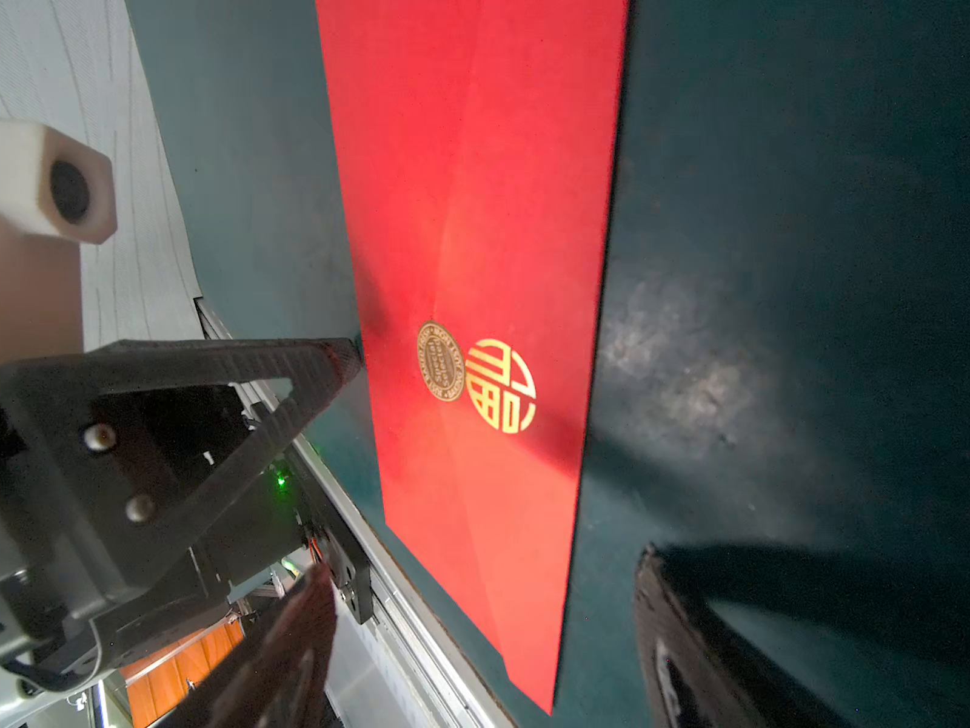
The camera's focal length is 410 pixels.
| shift to point the jaws at the red envelope seen at (x=476, y=92) | 0.001 m left, 0.096 m up. |
| the round gold seal seen at (x=439, y=355) vertical offset from gripper line, gripper frame | 0.030 m up. |
| forward gap from fingertips along the gripper's pointing direction to the round gold seal seen at (x=439, y=355) | 0.055 m. |
| sideways alignment to the round gold seal seen at (x=439, y=355) | 0.013 m left. |
| sideways alignment to the gold emblem seen at (x=500, y=395) | 0.006 m right. |
| forward gap from fingertips along the gripper's pointing direction to the red envelope seen at (x=476, y=92) | 0.043 m. |
| gripper-frame up/down to the gold emblem seen at (x=500, y=395) | 0.028 m up. |
